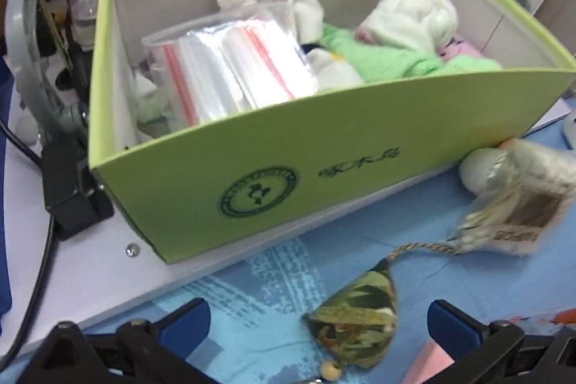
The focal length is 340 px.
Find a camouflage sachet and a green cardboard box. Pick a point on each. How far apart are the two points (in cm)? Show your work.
Camouflage sachet: pixel (357, 326), depth: about 14.5 cm
Green cardboard box: pixel (312, 172), depth: about 14.4 cm
Offset across the image: about 7.1 cm
Depth offset = 14.5 - 14.4 = 0.1 cm
Straight-line distance = sqrt(offset across the image^2 + depth offset^2) = sqrt(7.1^2 + 0.1^2) = 7.1 cm
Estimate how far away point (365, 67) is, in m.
0.181
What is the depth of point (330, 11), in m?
0.237
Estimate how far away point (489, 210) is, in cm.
18.0
